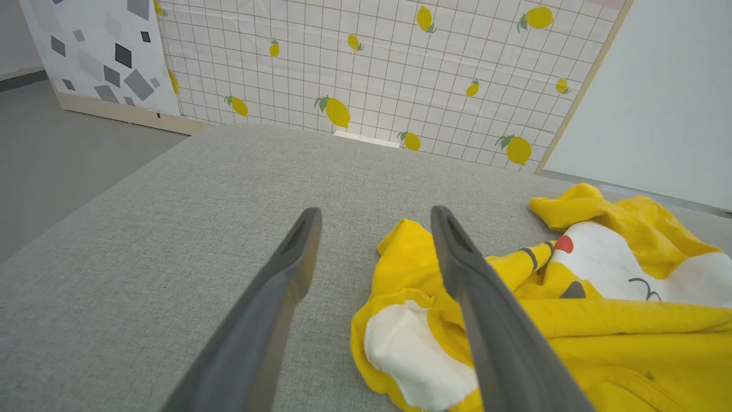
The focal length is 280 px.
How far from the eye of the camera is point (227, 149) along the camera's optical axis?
0.359m

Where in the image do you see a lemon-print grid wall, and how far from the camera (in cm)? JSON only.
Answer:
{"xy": [372, 68], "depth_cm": 80.9}

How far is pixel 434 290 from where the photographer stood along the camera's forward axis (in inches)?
7.38

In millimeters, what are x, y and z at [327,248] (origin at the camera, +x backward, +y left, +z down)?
(-239, 32, 45)

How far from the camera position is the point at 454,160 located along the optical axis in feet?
1.399

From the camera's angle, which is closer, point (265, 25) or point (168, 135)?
point (265, 25)

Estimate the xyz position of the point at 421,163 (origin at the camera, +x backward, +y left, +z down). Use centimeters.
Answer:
(-39.2, -7.9, -4.5)

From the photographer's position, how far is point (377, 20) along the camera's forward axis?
73.6 cm

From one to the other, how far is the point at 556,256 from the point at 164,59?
45.31 inches

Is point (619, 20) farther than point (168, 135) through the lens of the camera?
No

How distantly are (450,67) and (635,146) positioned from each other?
792 mm

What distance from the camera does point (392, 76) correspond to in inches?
32.00

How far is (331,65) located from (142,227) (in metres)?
0.721

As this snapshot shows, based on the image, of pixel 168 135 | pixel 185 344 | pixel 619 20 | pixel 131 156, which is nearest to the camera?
pixel 185 344

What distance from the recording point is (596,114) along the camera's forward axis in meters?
0.940

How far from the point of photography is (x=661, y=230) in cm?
30.1

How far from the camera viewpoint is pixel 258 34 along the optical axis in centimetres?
80.0

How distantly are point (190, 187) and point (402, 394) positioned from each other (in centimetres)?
27.0
